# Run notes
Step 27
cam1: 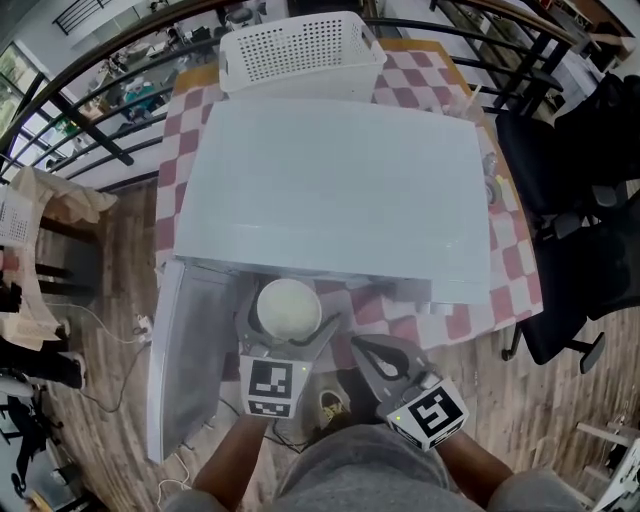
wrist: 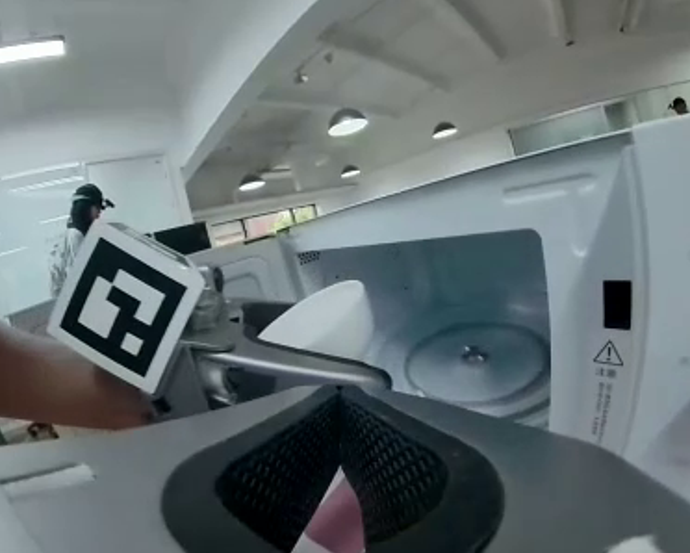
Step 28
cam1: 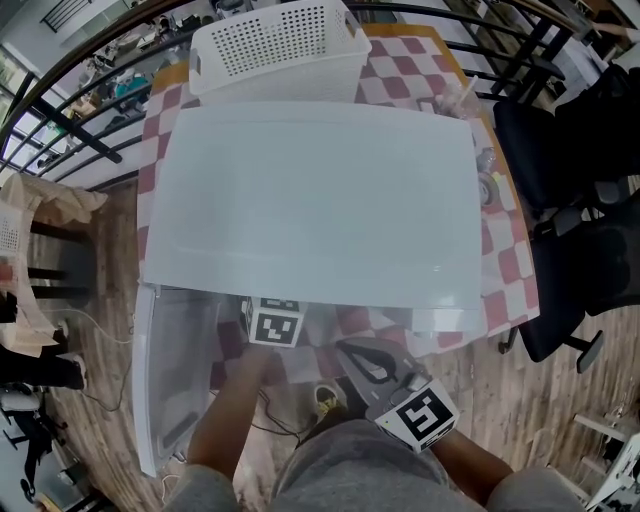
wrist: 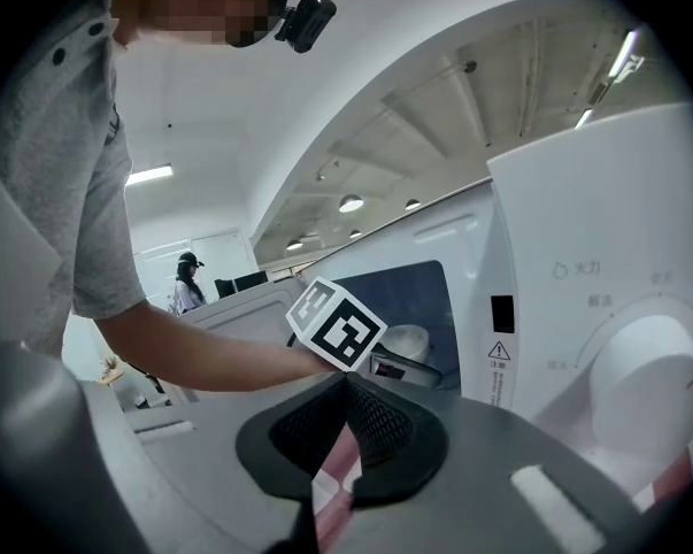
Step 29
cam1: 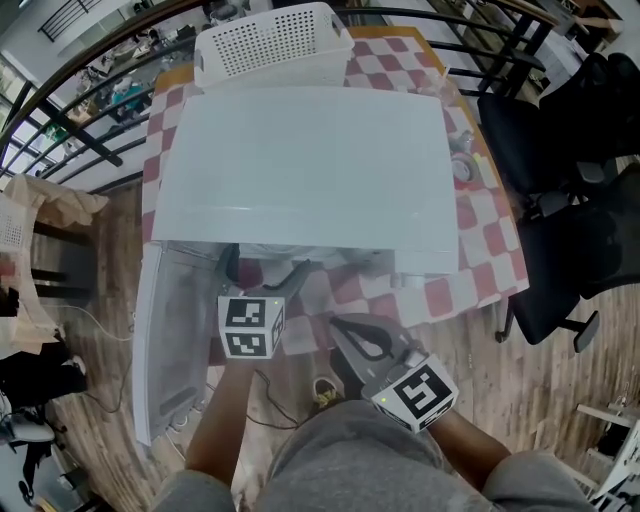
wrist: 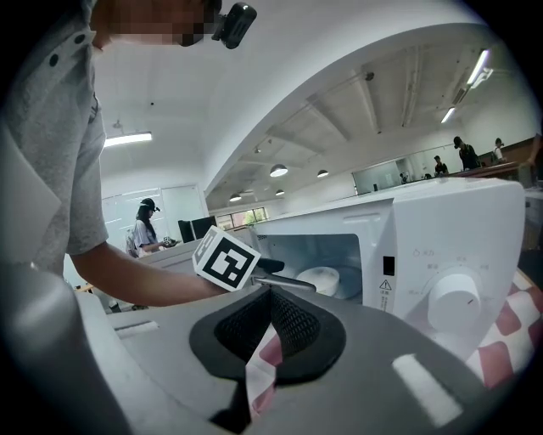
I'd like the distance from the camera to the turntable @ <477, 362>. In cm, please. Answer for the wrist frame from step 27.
31 cm or so.
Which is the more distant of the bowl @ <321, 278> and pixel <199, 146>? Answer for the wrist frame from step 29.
Farther: pixel <199, 146>
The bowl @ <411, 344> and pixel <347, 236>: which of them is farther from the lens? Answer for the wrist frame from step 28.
Probably pixel <347, 236>.
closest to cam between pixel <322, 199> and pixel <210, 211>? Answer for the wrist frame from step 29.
Pretty sure it's pixel <210, 211>.
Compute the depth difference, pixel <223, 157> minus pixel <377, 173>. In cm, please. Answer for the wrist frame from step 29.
About -245 cm.
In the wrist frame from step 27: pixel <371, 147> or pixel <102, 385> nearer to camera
Pixel <102, 385> is in front.
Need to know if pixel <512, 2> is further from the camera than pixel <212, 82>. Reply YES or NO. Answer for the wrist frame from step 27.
YES
